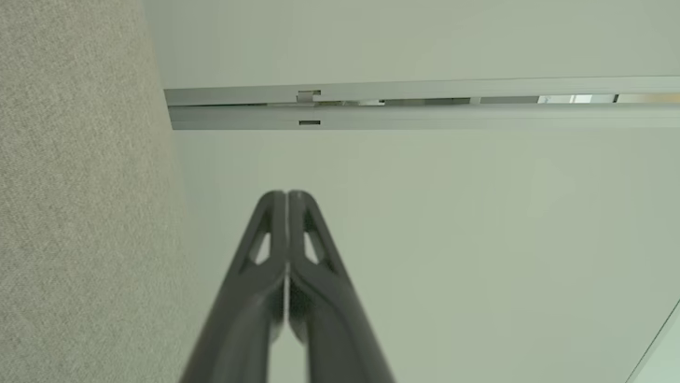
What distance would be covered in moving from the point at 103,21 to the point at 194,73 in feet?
1.38

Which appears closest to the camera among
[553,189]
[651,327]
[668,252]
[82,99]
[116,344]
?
[82,99]

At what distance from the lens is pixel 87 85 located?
0.24 metres

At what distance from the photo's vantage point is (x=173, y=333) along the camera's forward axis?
1.232ft

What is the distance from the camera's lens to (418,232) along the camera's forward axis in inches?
33.09

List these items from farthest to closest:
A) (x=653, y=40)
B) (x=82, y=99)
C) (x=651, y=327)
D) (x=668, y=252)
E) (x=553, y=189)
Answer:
1. (x=651, y=327)
2. (x=668, y=252)
3. (x=553, y=189)
4. (x=653, y=40)
5. (x=82, y=99)

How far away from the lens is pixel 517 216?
82.5 centimetres

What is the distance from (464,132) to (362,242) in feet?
0.88

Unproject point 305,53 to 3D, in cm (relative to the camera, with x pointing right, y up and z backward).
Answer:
(-5.0, 20.3, -66.1)

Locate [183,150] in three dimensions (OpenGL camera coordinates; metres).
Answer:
(-0.265, 0.069, -0.741)

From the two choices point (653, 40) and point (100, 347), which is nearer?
point (100, 347)

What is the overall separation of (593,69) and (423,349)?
2.079 feet

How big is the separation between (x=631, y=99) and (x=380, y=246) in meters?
0.45

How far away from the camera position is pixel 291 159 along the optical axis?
759mm

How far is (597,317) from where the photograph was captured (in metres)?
0.97

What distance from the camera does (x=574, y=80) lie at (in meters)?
0.71

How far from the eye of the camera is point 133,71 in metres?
0.31

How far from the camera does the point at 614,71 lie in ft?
2.32

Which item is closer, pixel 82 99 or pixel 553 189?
pixel 82 99

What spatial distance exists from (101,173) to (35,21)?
0.306 ft

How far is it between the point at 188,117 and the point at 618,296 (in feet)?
2.84

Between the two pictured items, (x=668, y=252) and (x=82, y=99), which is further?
(x=668, y=252)

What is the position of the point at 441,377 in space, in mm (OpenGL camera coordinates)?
(226, -419, -1070)
